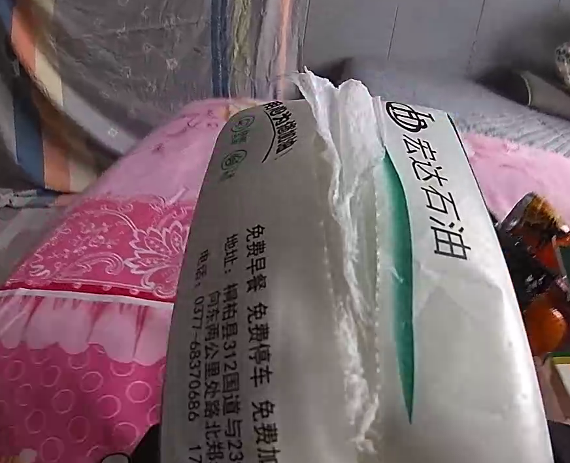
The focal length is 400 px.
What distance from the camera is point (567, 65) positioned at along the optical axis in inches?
54.57

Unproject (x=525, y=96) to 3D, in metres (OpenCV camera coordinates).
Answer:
(1.023, -0.632, 1.478)

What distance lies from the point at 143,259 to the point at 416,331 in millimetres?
266

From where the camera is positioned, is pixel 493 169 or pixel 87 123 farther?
pixel 87 123

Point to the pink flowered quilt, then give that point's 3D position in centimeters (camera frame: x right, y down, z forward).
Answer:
(58, 347), at (-15.2, 6.9, 22.6)

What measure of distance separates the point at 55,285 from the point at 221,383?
260 mm

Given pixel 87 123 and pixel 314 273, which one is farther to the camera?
pixel 87 123

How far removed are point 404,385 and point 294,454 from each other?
2.4 cm

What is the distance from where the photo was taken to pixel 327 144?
101 millimetres

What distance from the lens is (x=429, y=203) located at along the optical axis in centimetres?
9.4

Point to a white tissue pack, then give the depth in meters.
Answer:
[346, 347], 0.072 meters

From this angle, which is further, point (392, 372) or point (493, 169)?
point (493, 169)

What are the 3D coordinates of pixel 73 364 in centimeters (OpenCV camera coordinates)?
(-13.6, 7.6, 21.6)

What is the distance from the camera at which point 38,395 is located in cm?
19.5

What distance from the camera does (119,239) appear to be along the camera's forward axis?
1.055 feet

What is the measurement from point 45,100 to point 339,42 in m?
1.310

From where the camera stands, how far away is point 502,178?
0.456m

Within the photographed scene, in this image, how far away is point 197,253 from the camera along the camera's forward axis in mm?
97

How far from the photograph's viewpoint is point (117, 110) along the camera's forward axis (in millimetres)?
1403
